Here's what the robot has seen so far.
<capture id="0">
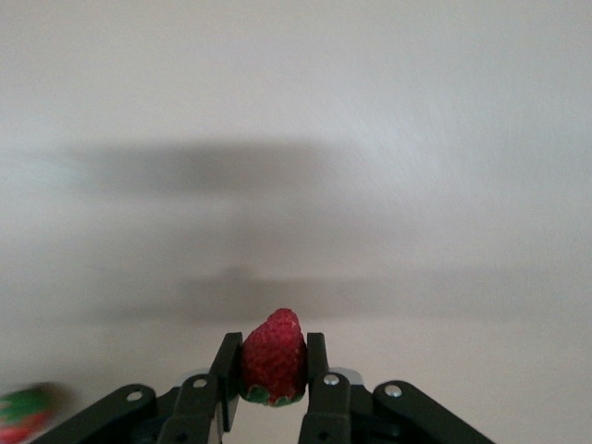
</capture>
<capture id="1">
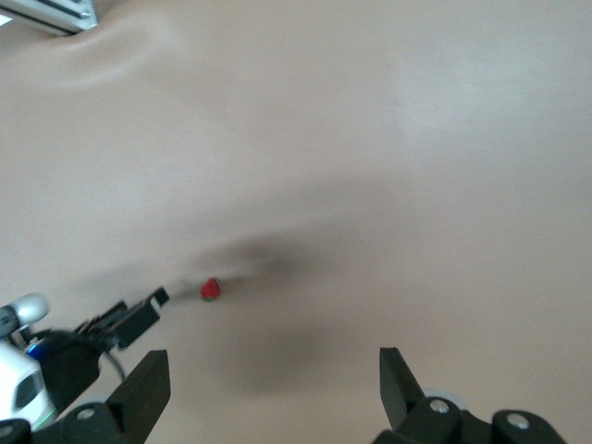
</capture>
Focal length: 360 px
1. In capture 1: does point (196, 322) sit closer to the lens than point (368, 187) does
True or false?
False
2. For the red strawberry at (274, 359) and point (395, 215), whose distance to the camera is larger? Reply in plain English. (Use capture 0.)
Between the red strawberry at (274, 359) and point (395, 215), the one lying at greater depth is point (395, 215).
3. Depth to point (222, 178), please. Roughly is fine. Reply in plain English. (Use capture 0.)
From where the picture was taken, point (222, 178) is about 9 in away.
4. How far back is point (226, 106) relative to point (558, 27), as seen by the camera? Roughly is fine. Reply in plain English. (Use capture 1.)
The front-to-back separation from point (558, 27) back to point (226, 106) is 5 in.
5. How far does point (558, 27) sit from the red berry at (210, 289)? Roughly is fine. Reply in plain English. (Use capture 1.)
Straight-line distance, the red berry at (210, 289) to point (558, 27): 23 in.
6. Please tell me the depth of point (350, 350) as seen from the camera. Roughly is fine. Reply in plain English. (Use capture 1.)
The distance from the camera to point (350, 350) is 23 in.
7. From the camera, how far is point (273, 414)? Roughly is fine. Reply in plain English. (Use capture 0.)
Point (273, 414) sits 10 in from the camera.
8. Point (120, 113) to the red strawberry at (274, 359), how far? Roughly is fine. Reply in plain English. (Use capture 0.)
Between point (120, 113) and the red strawberry at (274, 359), the distance is 7 in.
